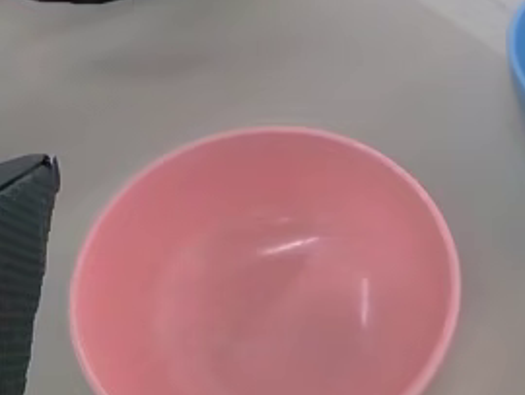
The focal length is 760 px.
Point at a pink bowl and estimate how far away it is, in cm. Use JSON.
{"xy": [267, 281], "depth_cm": 31.6}
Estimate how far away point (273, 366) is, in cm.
28.9
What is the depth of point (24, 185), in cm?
9.0
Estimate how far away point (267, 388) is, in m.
0.28
